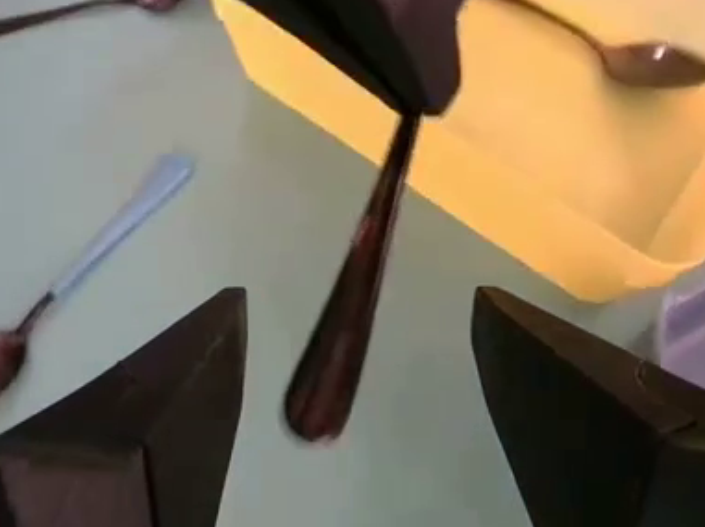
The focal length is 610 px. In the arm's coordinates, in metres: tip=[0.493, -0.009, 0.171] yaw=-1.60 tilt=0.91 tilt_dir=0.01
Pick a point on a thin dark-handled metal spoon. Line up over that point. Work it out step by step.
Thin dark-handled metal spoon: pixel (354, 294)
Where the gripper would land: (373, 351)
Gap right in the image ≈ -0.003 m
Gap up in the image ≈ 0.010 m
Image right, in the arm's axes = (cos(yaw), sin(yaw)) = (cos(-1.60), sin(-1.60)) = (-0.029, -1.000)
Image up, in the arm's axes = (-sin(yaw), cos(yaw)) = (1.000, -0.029)
Move = gap right × image right + gap up × image up = -0.003 × (-0.029, -1.000) + 0.010 × (1.000, -0.029) = (0.010, 0.003) m
Goal = tip + move = (0.493, -0.009) + (0.010, 0.003) = (0.503, -0.006) m
Length of the move = √(0.010² + 0.003²) = 0.010 m
Lined up before the move (within 0.02 m)? 0.010 < 0.02, so yes
